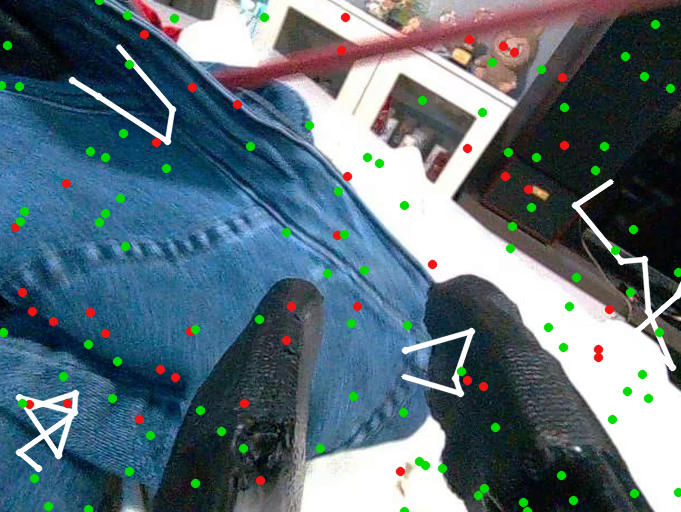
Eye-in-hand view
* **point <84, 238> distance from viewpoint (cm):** 12.8
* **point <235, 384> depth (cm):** 6.5
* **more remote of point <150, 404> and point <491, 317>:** point <150, 404>
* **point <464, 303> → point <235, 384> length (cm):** 4.8
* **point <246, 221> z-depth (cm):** 16.7
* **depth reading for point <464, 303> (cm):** 8.9
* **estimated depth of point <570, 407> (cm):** 6.2
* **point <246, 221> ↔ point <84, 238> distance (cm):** 5.6
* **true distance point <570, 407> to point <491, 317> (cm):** 2.2
